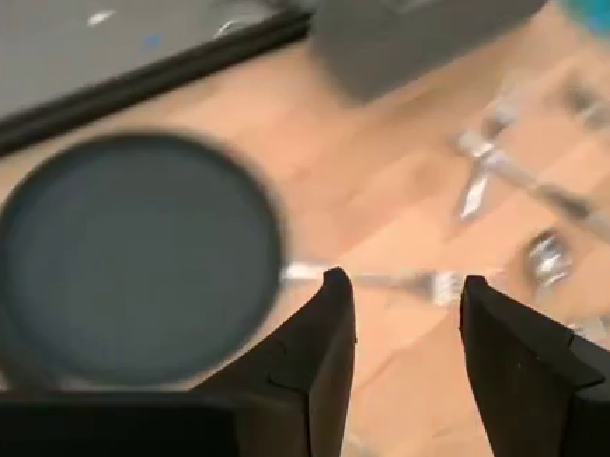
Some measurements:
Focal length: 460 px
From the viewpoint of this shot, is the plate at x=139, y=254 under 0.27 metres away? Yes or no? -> no
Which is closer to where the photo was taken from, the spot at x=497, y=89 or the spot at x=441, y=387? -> It's the spot at x=441, y=387.
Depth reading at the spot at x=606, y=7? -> It's roughly 0.56 metres from the lens.
